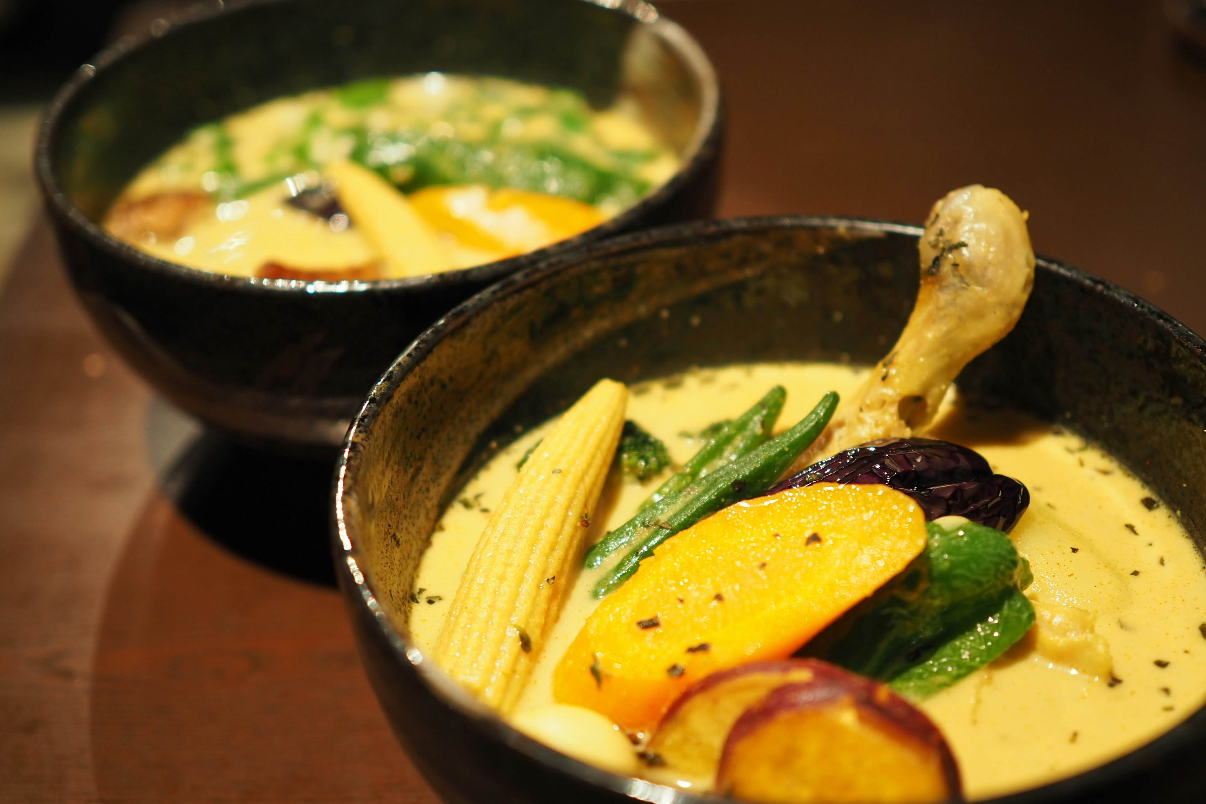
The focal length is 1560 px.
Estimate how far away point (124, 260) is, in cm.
34.1
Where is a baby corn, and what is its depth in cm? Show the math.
Position in the image: (529, 551)
Edge pixels: (469, 688), (609, 380)
Apparent size = sqrt((609 - 469)^2 + (688 - 380)^2) = 338 px
Physical size: about 6.1 cm
Depth = focal length * physical size / apparent size = 1560 * 6.1 / 338 = 28.2 cm
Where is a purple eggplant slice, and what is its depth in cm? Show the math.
Position in the image: (926, 477)
Edge pixels: (777, 485), (1028, 497)
Apparent size = sqrt((1028 - 777)^2 + (497 - 485)^2) = 251 px
Physical size: about 4.5 cm
Depth = focal length * physical size / apparent size = 1560 * 4.5 / 251 = 28.0 cm
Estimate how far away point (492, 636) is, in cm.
26.8
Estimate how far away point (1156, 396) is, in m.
0.299
